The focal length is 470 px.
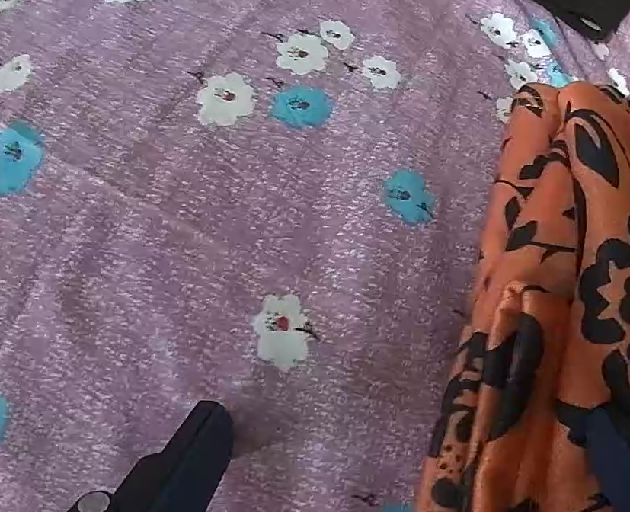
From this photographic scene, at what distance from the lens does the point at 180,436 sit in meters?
0.099

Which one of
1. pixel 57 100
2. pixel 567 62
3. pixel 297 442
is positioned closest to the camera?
pixel 297 442

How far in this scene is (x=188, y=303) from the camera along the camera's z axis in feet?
0.481

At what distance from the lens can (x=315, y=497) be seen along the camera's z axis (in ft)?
0.422

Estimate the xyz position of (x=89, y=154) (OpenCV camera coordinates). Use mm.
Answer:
(-87, -38, 159)

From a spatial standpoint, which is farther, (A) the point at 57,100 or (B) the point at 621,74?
(B) the point at 621,74

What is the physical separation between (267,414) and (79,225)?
90 millimetres

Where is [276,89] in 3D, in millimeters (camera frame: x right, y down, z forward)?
(-18, -70, 188)

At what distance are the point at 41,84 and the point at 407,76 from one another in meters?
0.167

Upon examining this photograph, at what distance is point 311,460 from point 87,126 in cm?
14.6

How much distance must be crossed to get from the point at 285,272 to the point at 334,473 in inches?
2.65

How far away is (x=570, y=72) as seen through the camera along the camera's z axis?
0.242m

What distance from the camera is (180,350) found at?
0.459 feet

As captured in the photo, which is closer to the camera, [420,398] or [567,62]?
[420,398]

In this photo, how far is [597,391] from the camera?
103 millimetres

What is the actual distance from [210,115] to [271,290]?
0.076 metres

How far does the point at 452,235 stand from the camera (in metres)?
0.177

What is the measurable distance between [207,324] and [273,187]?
55 mm

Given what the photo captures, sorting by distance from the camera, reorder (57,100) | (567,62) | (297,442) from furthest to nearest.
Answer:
(567,62)
(57,100)
(297,442)

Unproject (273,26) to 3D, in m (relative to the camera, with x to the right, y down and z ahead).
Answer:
(-0.024, -0.109, 0.203)

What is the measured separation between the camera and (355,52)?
0.206 metres

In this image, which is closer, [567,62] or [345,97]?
[345,97]

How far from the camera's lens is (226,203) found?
6.42 inches
